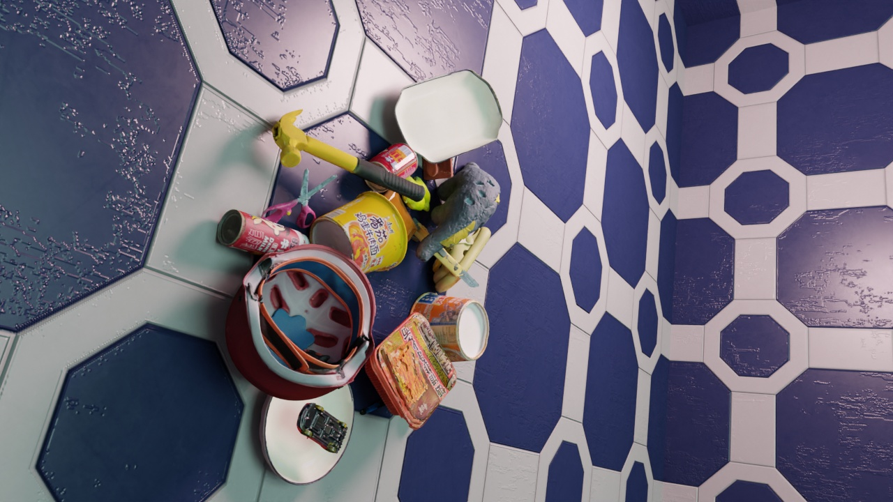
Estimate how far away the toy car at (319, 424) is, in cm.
98.2
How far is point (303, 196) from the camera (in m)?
0.985
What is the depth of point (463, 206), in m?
1.268
